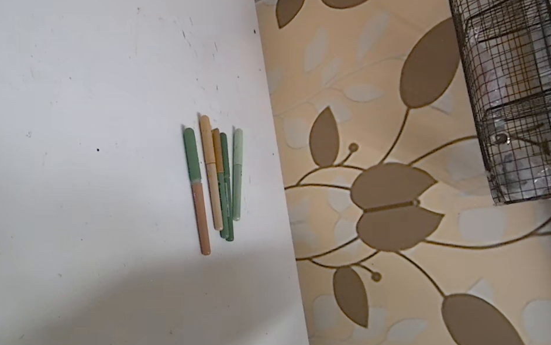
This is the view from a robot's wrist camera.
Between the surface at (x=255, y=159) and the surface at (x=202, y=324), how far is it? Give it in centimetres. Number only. 31.9
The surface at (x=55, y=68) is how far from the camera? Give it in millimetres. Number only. 287
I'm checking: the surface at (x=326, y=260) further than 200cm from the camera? Nope
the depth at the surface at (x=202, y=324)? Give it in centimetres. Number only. 41.7
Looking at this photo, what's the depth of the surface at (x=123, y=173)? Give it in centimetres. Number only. 34.2
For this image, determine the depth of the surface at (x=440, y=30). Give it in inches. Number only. 32.0
